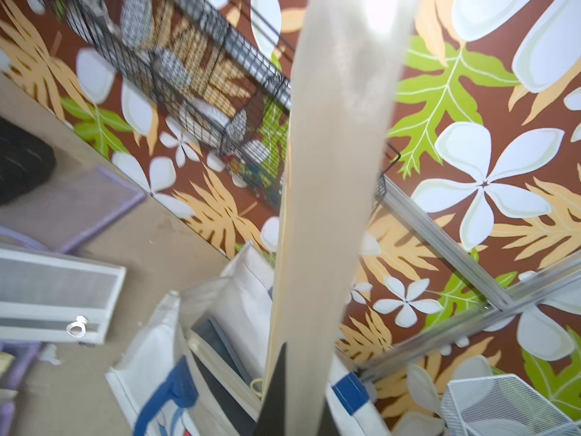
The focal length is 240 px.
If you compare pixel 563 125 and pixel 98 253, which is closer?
pixel 563 125

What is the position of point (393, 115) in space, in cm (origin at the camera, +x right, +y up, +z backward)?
(17.3, 16.0, -40.9)

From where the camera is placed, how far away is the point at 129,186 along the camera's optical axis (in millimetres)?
561

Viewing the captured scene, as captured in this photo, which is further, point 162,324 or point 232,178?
point 232,178

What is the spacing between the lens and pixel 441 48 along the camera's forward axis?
0.354m

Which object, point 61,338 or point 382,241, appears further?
point 382,241

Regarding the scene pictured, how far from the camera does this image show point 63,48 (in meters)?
0.506

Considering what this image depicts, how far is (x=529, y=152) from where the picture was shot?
0.384 meters

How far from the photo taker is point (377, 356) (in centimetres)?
66.7

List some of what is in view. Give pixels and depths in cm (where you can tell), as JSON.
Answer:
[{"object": "canvas bag", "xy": [239, 302], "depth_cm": 37.3}, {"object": "pencil pouch", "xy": [324, 208]}]

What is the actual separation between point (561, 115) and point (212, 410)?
58.0cm

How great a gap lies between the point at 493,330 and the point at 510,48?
47.8 cm

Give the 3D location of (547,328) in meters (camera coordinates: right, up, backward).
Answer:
(0.453, -0.182, -0.425)

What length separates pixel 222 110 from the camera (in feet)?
1.563

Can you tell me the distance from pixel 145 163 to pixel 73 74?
21.2 cm

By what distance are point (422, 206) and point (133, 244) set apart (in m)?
0.570

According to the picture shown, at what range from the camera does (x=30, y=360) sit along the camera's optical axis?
1.008ft

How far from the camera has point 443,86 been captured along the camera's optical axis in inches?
14.67
